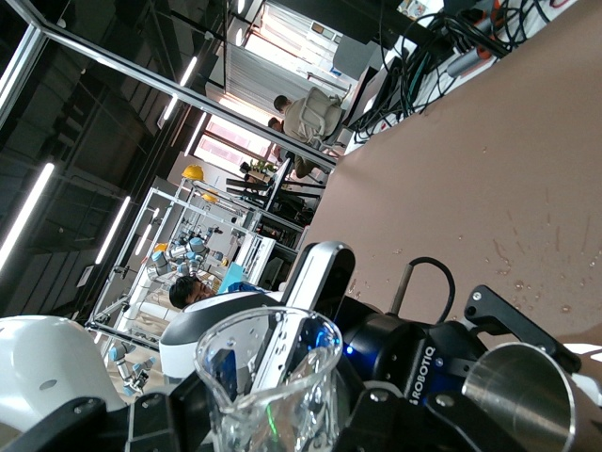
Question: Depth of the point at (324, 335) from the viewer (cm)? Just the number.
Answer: 14.9

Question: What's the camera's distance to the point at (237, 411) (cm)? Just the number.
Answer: 11.9

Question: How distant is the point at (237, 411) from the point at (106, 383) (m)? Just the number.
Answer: 0.371

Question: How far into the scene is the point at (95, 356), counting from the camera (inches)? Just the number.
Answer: 16.4

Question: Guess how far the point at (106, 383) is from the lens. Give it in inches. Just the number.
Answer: 16.1

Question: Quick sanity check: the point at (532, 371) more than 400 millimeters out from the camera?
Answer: No

